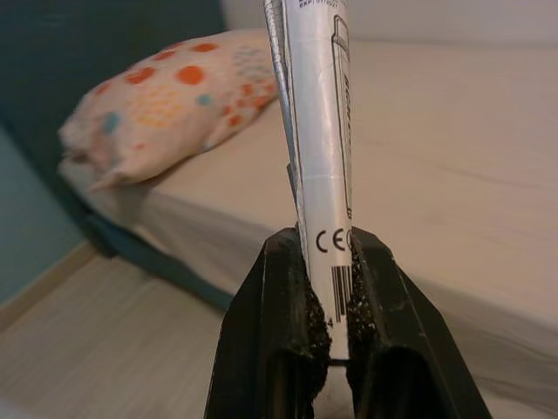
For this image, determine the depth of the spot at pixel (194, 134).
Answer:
0.756 metres.
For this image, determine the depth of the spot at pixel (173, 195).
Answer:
0.713 metres.
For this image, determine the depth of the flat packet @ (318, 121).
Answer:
0.073 metres.
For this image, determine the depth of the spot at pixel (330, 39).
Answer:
0.076 metres.
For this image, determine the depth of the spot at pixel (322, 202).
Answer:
0.070 metres.
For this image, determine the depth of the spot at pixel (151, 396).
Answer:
0.845 metres.
